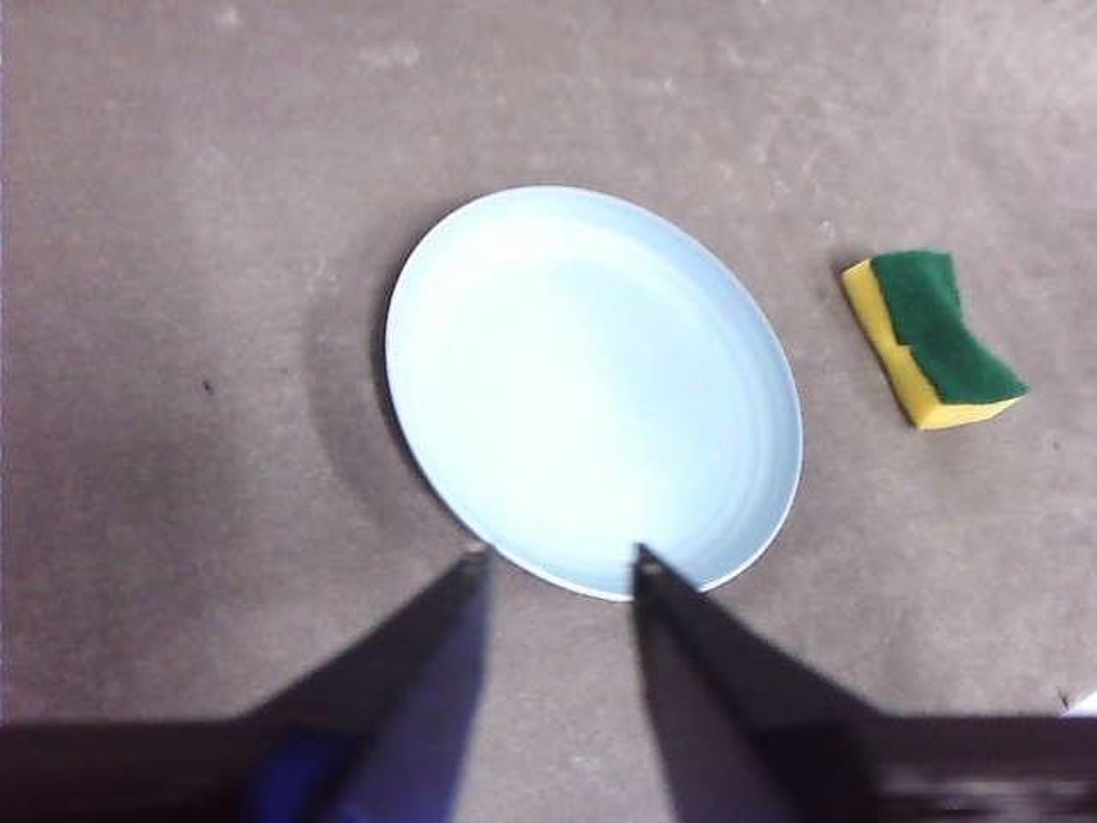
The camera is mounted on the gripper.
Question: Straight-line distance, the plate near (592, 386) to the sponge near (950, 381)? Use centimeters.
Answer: 20.9 centimeters

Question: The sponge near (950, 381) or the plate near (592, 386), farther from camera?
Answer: the sponge

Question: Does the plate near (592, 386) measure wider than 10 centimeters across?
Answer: yes

